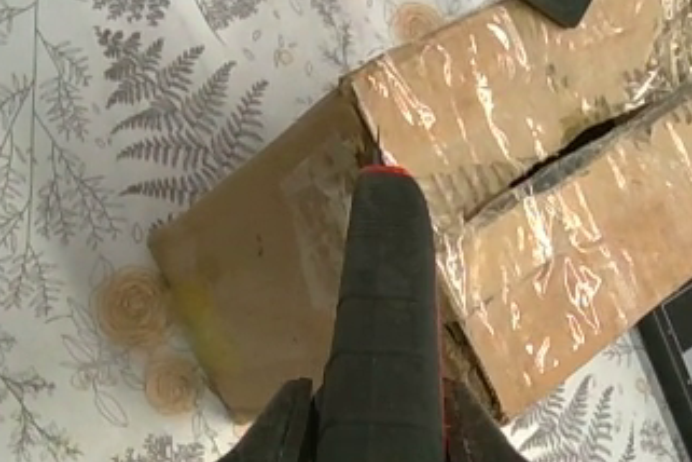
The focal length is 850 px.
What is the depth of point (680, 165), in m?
0.282
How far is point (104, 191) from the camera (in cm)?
40.2
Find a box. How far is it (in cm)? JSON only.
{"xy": [589, 160], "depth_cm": 26.2}
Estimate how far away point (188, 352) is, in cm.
41.2
